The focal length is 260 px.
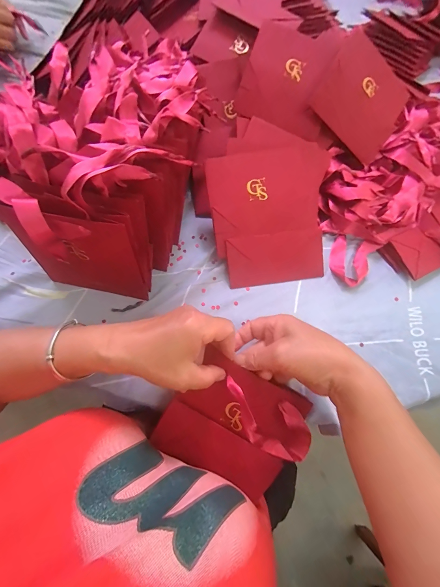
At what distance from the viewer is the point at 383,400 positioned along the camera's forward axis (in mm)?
203

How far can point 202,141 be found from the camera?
417 mm

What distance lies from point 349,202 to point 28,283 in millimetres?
476

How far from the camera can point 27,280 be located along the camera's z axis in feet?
1.165

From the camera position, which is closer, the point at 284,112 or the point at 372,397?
the point at 372,397

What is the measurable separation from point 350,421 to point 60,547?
22.6 centimetres

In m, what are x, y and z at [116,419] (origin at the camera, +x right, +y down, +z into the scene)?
(-0.108, 0.131, 0.266)

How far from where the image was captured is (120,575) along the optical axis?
15.3cm

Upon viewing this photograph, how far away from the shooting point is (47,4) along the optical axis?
2.109ft

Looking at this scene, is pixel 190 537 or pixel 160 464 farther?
pixel 160 464

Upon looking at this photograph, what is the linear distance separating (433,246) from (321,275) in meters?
0.184

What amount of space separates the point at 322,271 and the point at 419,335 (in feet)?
0.508

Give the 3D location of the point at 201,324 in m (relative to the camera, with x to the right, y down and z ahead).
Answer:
(-0.017, 0.028, 0.232)

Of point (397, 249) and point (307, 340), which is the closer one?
point (307, 340)

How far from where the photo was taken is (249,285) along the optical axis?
36.6 centimetres

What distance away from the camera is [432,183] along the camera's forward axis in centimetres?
40.6

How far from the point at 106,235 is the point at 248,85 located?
33.5 centimetres

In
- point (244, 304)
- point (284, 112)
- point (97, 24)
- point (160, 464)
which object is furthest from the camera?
point (97, 24)

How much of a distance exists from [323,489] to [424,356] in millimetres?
876

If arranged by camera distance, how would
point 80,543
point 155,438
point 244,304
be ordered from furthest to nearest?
point 244,304
point 155,438
point 80,543

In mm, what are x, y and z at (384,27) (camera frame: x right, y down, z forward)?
(379, -612, 589)

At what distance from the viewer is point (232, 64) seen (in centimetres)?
40.7

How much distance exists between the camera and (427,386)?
0.328 metres
